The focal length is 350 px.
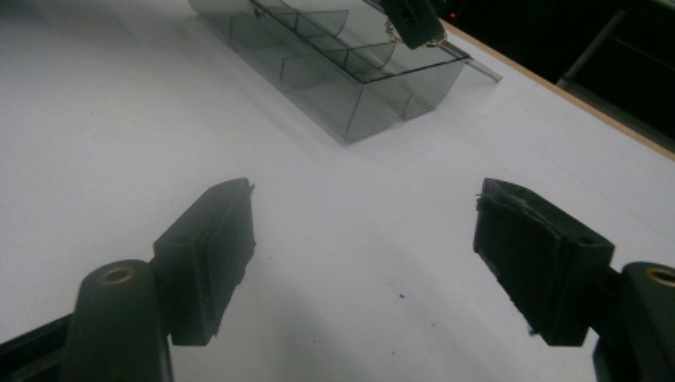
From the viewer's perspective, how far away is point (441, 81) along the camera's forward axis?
9.66 inches

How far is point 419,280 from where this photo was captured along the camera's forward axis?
0.158 metres

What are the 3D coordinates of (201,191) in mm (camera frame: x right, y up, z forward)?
(-63, 0, 160)

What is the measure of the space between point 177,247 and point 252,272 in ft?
0.259

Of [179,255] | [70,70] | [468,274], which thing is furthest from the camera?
[70,70]

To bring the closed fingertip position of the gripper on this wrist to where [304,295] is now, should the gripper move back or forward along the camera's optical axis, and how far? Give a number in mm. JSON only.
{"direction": "forward", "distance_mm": 26}

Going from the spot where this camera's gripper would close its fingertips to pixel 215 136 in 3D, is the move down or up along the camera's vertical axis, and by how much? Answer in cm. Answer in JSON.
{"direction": "up", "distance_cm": 3.6}

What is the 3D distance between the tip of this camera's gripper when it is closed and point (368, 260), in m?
0.053

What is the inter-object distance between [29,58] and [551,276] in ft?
0.857

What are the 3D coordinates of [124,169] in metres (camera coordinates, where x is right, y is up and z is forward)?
(-0.096, 0.010, 0.157)

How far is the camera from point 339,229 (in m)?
0.166

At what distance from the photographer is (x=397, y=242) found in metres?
0.171

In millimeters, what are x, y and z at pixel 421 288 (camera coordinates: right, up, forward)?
(38, -44, 155)

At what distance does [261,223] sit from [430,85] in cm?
15.4

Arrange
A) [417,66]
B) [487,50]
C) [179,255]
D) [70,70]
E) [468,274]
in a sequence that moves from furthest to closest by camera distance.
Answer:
[487,50] → [417,66] → [70,70] → [468,274] → [179,255]

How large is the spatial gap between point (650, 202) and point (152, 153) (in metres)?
0.349

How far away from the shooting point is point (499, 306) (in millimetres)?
161

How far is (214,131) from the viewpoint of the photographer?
0.190 meters

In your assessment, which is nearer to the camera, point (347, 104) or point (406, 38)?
point (347, 104)

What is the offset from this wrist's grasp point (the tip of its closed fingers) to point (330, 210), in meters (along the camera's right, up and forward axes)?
(-0.012, -0.003, 0.061)

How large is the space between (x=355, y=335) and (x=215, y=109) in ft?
0.485

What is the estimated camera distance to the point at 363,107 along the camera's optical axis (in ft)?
0.638

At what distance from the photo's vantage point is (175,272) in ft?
0.213

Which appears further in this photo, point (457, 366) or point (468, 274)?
point (468, 274)

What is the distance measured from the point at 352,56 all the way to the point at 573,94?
1556mm

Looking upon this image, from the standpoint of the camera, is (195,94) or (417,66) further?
(417,66)

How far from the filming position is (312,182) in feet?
0.604
